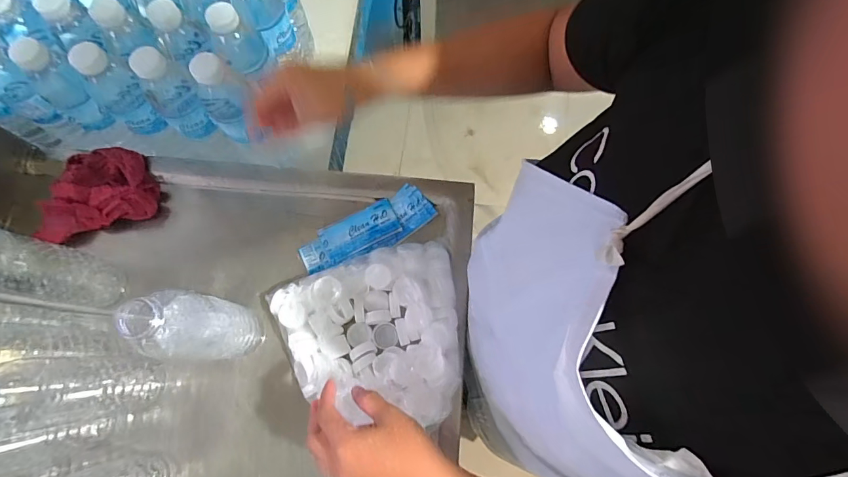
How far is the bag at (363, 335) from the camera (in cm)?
48.7
